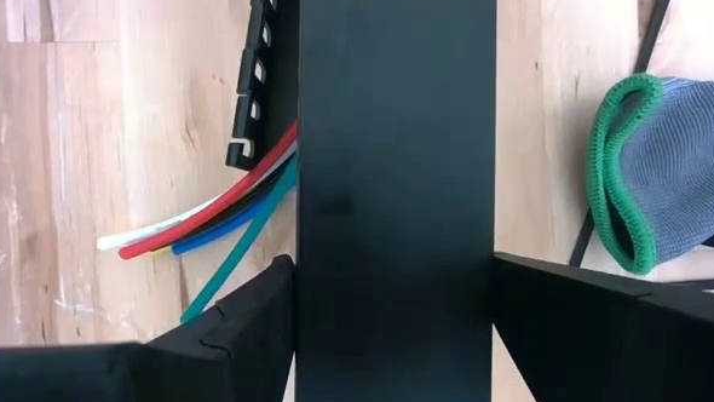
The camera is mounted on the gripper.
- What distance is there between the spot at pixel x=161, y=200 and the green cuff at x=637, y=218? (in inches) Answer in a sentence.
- The spot at pixel x=161, y=200 and the green cuff at x=637, y=218 are 7.5 inches apart.
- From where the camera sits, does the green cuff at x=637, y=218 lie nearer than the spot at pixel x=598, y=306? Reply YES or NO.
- NO
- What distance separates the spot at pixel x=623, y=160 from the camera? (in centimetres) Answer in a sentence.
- The spot at pixel x=623, y=160 has a depth from the camera of 15.9 centimetres.
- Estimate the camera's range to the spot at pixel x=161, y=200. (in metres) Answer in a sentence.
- From the lens, the spot at pixel x=161, y=200 is about 0.162 metres away.
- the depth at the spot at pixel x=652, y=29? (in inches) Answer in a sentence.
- Along the camera's viewing axis, the spot at pixel x=652, y=29 is 6.8 inches out.
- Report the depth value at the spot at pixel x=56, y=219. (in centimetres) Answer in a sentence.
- Relative to the camera, the spot at pixel x=56, y=219 sits at a depth of 15.9 centimetres.
